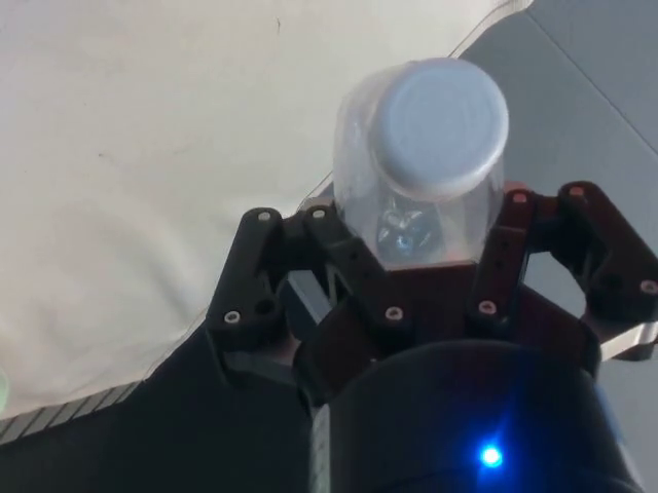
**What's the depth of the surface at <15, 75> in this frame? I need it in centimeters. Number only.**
36.2

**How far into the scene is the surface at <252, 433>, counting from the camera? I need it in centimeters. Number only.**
103.8

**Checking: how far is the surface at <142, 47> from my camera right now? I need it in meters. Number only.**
0.401

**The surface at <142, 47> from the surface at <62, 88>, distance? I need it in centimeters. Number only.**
5.6

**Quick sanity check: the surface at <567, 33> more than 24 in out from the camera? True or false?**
True.

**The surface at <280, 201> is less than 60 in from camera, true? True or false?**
True.

